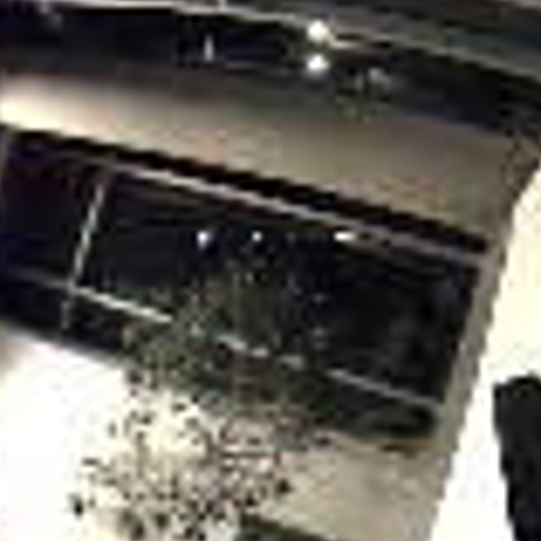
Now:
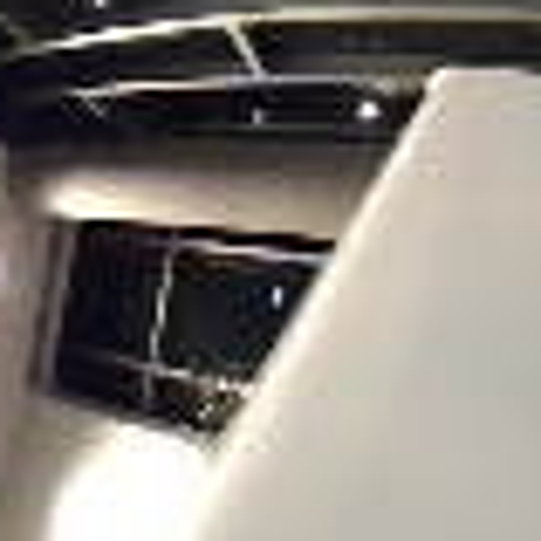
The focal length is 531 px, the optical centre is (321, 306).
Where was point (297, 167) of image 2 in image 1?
[242, 104]
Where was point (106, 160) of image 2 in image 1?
[50, 71]
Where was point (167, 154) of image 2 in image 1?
[114, 72]
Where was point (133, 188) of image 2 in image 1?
[75, 102]
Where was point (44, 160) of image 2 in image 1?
out of view
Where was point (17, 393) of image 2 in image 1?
out of view
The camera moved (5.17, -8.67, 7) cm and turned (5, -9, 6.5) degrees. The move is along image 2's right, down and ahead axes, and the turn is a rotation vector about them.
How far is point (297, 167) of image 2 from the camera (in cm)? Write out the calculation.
Match in image 1: (242, 104)
Lens distortion: too large to triangulate
Estimated depth ≈ 280.2 cm
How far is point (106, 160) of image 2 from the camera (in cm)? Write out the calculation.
Match in image 1: (50, 71)
Lens distortion: too large to triangulate
Estimated depth ≈ 309.1 cm
